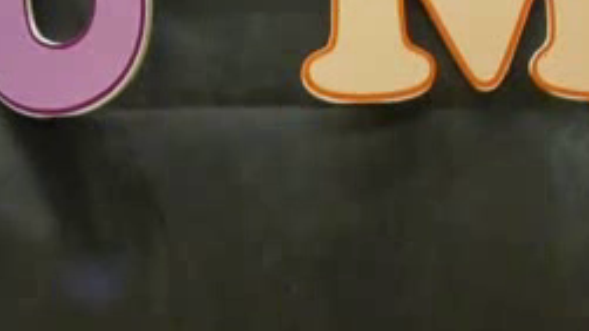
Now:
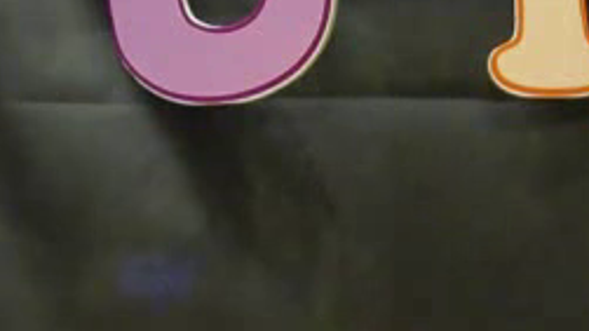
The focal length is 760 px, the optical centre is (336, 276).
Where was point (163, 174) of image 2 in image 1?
[17, 183]
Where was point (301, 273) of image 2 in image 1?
[136, 275]
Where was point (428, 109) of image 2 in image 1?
[253, 116]
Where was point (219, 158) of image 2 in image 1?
[64, 167]
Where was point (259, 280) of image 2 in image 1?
[98, 282]
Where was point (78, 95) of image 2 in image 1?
out of view
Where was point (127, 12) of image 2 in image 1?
out of view
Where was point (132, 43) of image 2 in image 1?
out of view
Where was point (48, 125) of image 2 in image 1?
out of view
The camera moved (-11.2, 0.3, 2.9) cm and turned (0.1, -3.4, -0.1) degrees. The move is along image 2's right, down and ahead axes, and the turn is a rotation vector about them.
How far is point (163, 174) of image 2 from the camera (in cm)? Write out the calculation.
In image 1: (17, 183)
Lens distortion: too large to triangulate
Depth by eye ≈ 66.7 cm
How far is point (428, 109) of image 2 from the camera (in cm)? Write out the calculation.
In image 1: (253, 116)
Lens distortion: too large to triangulate
Depth by eye ≈ 61.6 cm
